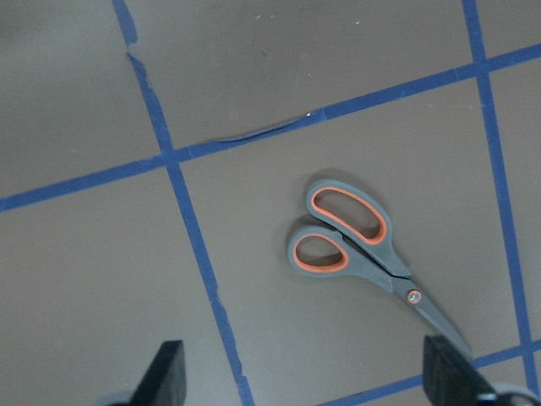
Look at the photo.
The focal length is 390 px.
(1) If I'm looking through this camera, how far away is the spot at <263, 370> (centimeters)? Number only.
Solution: 32.3
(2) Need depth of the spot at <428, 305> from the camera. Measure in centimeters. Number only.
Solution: 31.6
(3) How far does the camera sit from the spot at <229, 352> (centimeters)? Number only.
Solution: 31.8
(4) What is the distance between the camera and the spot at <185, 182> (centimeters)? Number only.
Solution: 29.3
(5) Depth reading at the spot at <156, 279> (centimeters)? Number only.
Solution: 30.5
